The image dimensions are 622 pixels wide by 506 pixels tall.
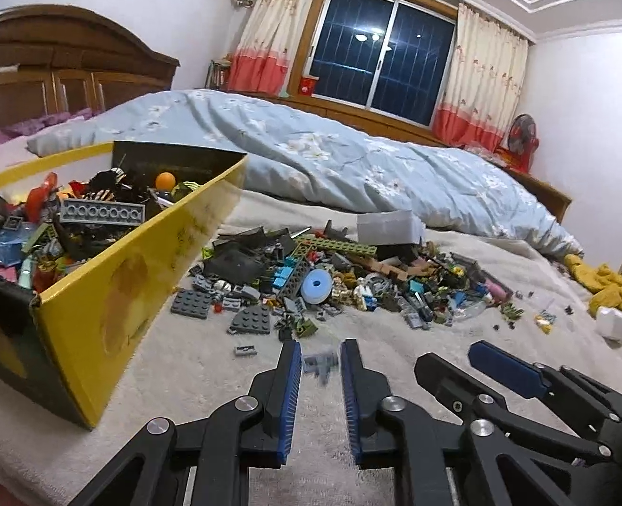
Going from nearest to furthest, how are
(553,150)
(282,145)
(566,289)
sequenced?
(566,289) < (282,145) < (553,150)

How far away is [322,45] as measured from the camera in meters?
2.403

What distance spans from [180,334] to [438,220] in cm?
62.1

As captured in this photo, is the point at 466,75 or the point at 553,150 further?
the point at 466,75

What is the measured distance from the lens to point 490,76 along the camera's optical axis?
213.9 cm

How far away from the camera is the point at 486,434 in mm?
56

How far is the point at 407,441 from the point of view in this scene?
0.059 meters

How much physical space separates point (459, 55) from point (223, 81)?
227.0 centimetres

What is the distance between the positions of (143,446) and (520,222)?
3.076 feet

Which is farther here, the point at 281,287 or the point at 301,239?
the point at 301,239

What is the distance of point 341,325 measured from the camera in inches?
10.02

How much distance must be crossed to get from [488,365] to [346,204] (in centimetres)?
50.7

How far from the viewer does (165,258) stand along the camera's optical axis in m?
0.207

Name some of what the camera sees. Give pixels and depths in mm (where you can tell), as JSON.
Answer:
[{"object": "clear plastic box", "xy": [389, 228]}, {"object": "yellow cardboard box", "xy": [134, 296], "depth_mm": 160}, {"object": "yellow cloth", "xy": [615, 287]}, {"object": "folded blue quilt", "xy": [370, 164], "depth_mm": 702}, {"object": "white block", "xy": [615, 322]}]

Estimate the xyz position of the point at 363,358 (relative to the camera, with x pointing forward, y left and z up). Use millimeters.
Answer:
(221, -42, -85)

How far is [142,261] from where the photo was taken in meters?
0.163

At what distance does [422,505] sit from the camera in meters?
0.039

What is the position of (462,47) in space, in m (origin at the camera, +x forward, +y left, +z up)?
(2.051, -1.456, 2.074)
